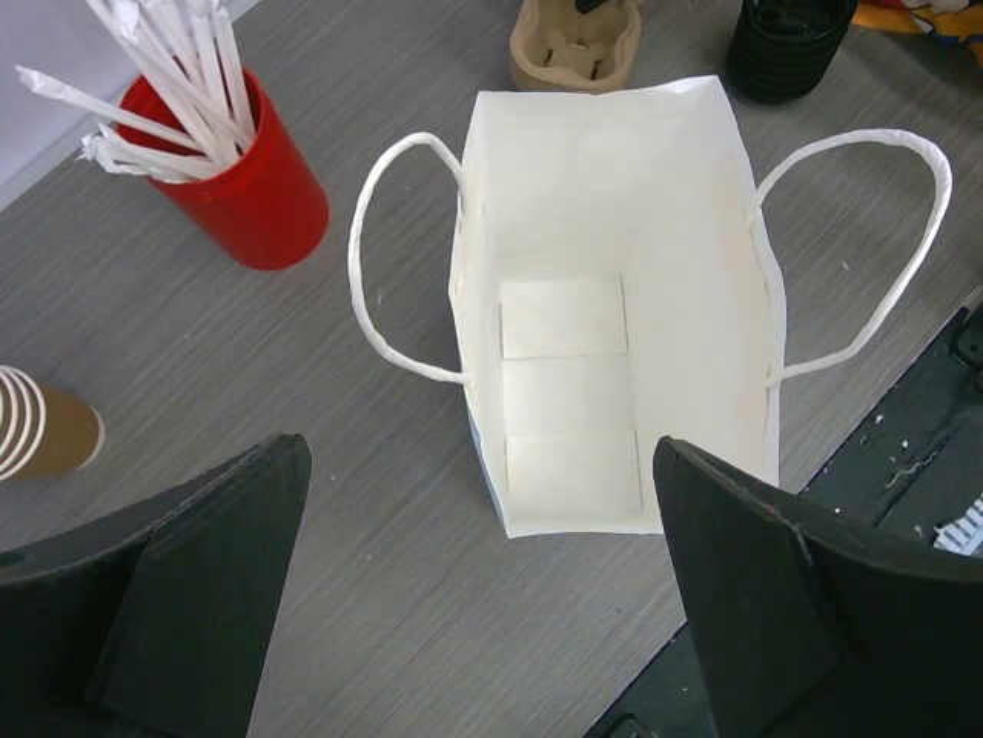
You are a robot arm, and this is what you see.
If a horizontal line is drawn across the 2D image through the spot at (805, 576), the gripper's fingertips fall above it.
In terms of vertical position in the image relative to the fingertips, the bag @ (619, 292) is further up.
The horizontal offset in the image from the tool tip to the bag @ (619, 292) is 11.9 centimeters to the right.
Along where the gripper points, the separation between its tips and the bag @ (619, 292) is 31.5 centimeters.
